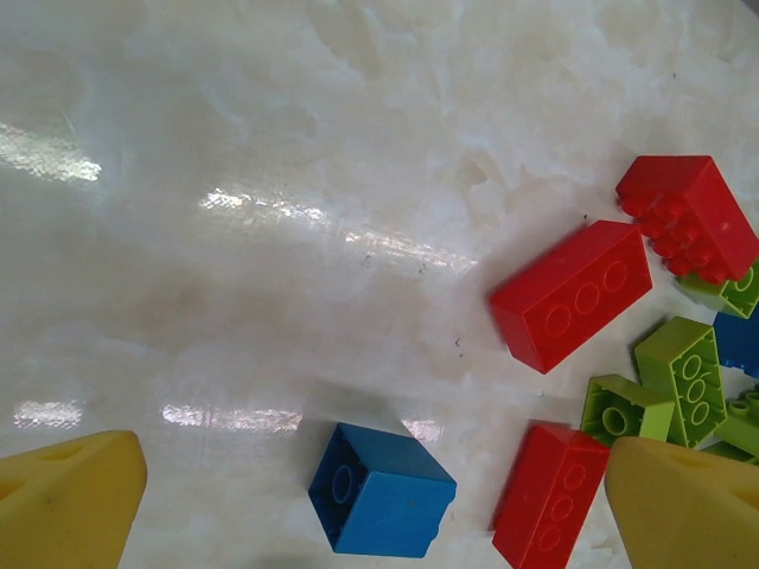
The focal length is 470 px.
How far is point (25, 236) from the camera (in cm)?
12.5
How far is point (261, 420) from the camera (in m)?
0.166
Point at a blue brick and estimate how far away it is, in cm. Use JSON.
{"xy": [382, 492], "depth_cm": 15.5}
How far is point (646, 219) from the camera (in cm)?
20.6
